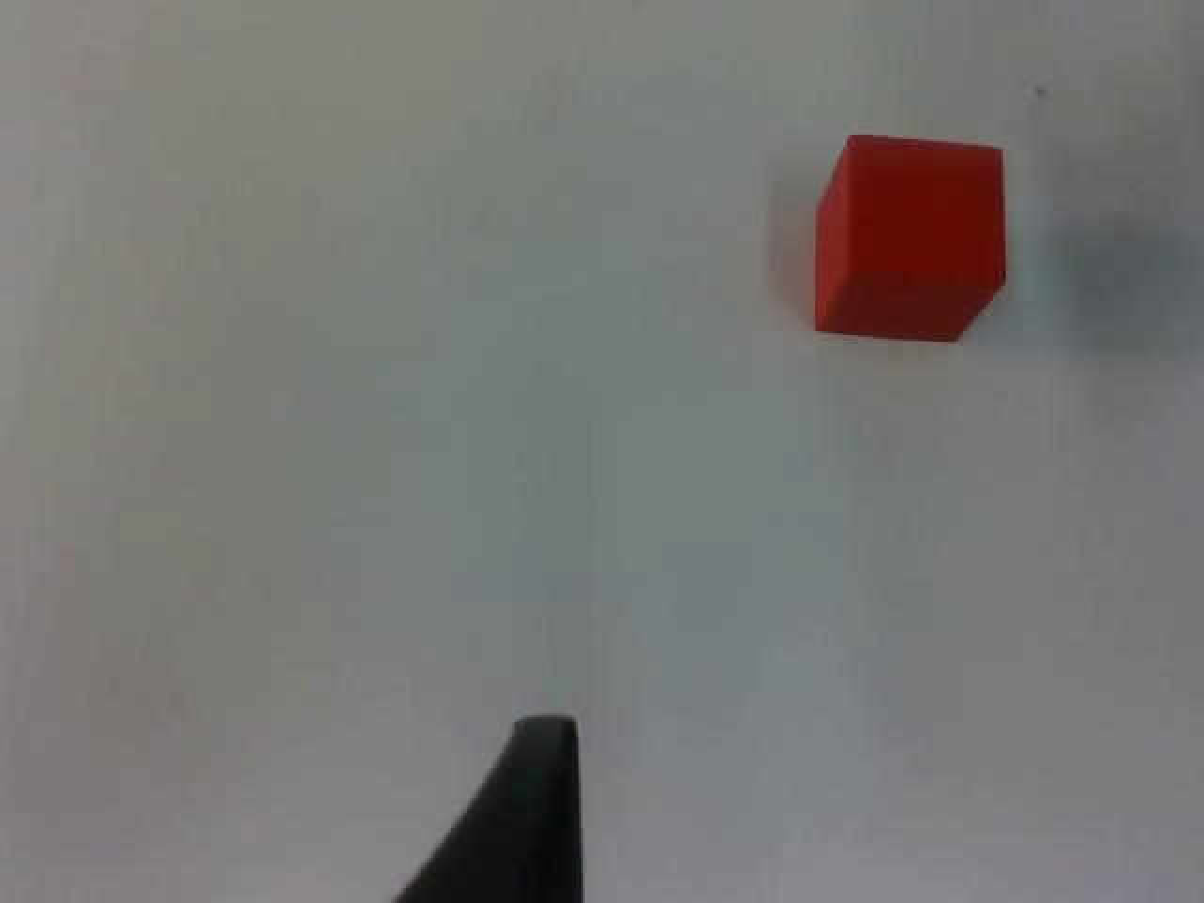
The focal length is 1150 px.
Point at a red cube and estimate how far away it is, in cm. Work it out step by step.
Pixel: (909, 230)
Opposite edges: (905, 337), (919, 141)
Apparent size = √((919 − 905)² + (337 − 141)²) = 196 px
Real size ≈ 6.2 cm
Depth = focal length × real size ÷ apparent size = 1150 × 6.2 ÷ 196 = 36.4 cm
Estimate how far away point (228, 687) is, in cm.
34.8
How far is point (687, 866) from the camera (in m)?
0.339
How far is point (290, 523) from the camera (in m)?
0.364
